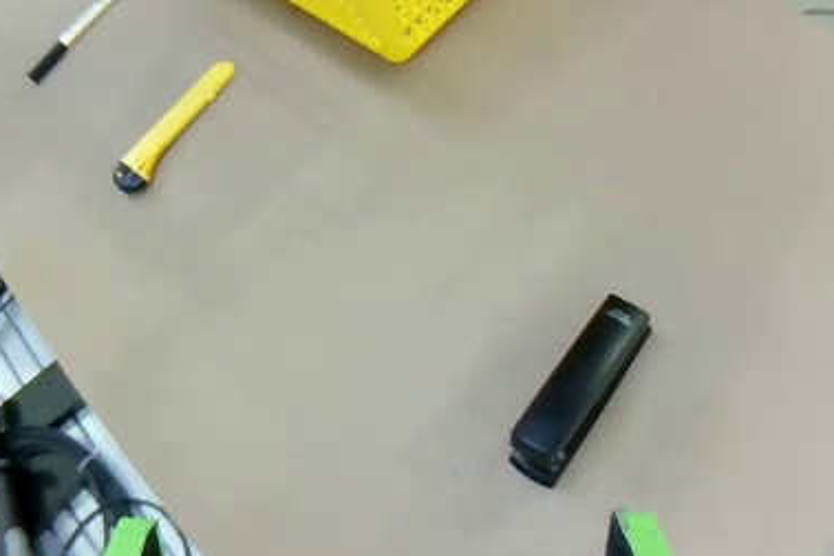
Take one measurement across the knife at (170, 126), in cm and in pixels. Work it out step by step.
Actual size ≈ 14.4 cm
Edges: (122, 189), (221, 62)
Size in pixels = √((221 − 122)² + (189 − 62)²) = 161 px
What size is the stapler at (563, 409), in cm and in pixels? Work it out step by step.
Actual size ≈ 11.7 cm
Edges: (523, 474), (631, 304)
Size in pixels = √((631 − 523)² + (474 − 304)²) = 201 px
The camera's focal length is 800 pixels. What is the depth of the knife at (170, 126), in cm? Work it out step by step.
Depth = focal length × actual size ÷ size in pixels = 800 × 14.4 ÷ 161 = 71.6 cm
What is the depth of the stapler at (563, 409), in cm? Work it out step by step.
Depth = focal length × actual size ÷ size in pixels = 800 × 11.7 ÷ 201 = 46.6 cm
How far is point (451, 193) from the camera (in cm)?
57.8
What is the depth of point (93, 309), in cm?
69.0
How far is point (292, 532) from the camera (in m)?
0.54
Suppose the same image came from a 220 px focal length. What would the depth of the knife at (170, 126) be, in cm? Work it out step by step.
Depth = focal length × actual size ÷ size in pixels = 220 × 14.4 ÷ 161 = 19.7 cm
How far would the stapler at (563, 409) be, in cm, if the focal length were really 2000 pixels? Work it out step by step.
Depth = focal length × actual size ÷ size in pixels = 2000 × 11.7 ÷ 201 = 116.4 cm
